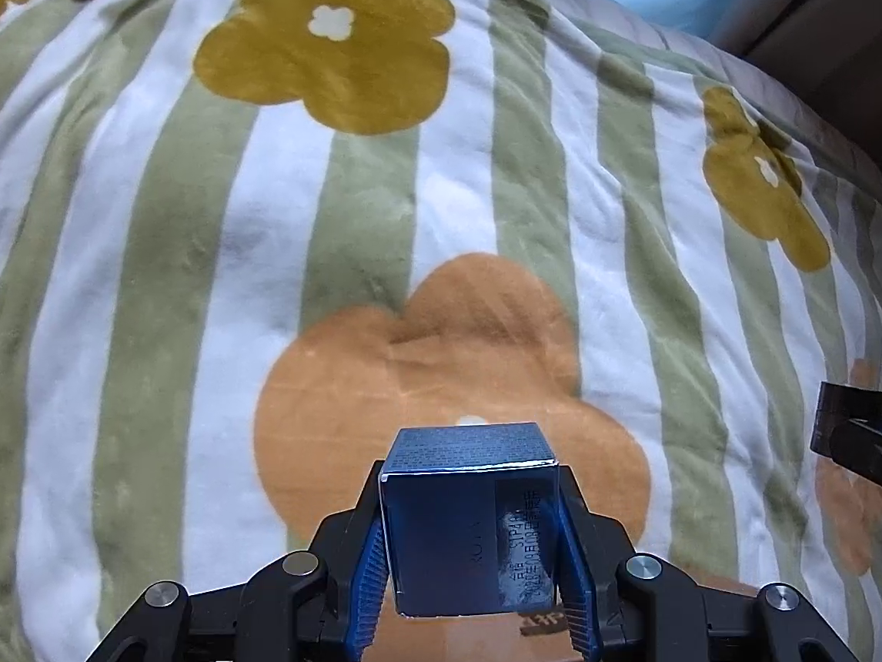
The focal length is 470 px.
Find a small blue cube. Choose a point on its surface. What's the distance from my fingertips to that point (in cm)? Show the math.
Where the fingertips would meet: pixel (473, 488), depth ≈ 13.1 cm
Small blue cube: pixel (466, 496), depth ≈ 10.0 cm
Ahead = object depth - fingertip depth = 10.0 - 13.1 = -3.1 cm
Right of the fingertips ≈ -0.1 cm
Down from the fingertips ≈ -0.6 cm
Distance = √(ahead² + right² + down²) = √((-3.1)² + (-0.1)² + (-0.6)²) = 3.2 cm
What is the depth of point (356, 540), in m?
0.09
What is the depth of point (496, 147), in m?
0.41
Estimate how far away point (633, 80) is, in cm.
48.9
